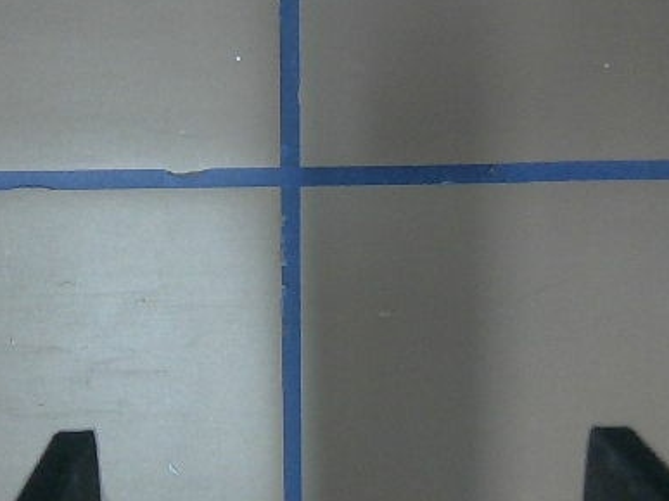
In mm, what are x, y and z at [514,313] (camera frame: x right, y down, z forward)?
(94, 33, 432)

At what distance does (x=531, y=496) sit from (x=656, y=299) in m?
0.127

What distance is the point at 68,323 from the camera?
42.5cm

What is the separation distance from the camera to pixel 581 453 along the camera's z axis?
1.475ft

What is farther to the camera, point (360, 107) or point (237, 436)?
point (237, 436)

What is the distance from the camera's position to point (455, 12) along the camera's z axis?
0.399m

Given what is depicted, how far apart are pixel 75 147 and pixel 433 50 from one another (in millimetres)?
186

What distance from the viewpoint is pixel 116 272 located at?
420 mm

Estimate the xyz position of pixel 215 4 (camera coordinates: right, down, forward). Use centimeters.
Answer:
(-5.8, -12.1, 39.3)

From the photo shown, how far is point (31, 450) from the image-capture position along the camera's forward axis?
439mm

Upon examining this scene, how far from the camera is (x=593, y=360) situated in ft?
1.438

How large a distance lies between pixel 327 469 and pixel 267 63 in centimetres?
22.1

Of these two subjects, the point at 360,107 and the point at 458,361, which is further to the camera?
the point at 458,361

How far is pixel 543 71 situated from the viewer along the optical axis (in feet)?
1.332

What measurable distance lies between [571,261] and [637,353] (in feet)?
0.205

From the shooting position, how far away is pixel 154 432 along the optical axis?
0.440 metres

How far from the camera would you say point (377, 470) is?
44.9 centimetres

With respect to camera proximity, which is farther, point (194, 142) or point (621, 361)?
point (621, 361)

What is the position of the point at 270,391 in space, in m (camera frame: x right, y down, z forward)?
(-0.035, 0.076, 0.437)

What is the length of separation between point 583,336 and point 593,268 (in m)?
0.037
